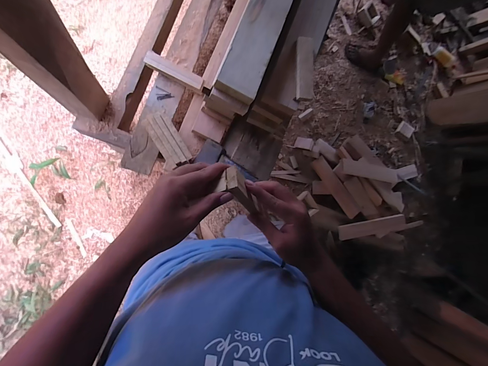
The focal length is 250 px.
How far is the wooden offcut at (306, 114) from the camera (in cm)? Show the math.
Endpoints: (299, 119), (313, 109)
Real size ~ 10.3 cm
Size in pixels = sqrt((313 - 299)**2 + (119 - 109)**2) = 17 px
Distance from the camera = focal length * real size / size in pixels = 250 * 10.3 / 17 = 151.5 cm
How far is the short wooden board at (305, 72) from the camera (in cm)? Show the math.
Endpoints: (305, 36), (304, 100)
Real size ~ 13.7 cm
Size in pixels = sqrt((305 - 304)**2 + (100 - 36)**2) = 64 px
Distance from the camera = focal length * real size / size in pixels = 250 * 13.7 / 64 = 53.5 cm
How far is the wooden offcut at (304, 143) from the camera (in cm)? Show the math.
Endpoints: (295, 141), (313, 145)
Real size ~ 11.5 cm
Size in pixels = sqrt((313 - 295)**2 + (145 - 141)**2) = 18 px
Distance from the camera = focal length * real size / size in pixels = 250 * 11.5 / 18 = 159.7 cm
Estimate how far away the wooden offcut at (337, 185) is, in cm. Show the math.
Endpoints: (315, 159), (356, 215)
Real size ~ 40.9 cm
Size in pixels = sqrt((356 - 315)**2 + (215 - 159)**2) = 69 px
Distance from the camera = focal length * real size / size in pixels = 250 * 40.9 / 69 = 148.2 cm
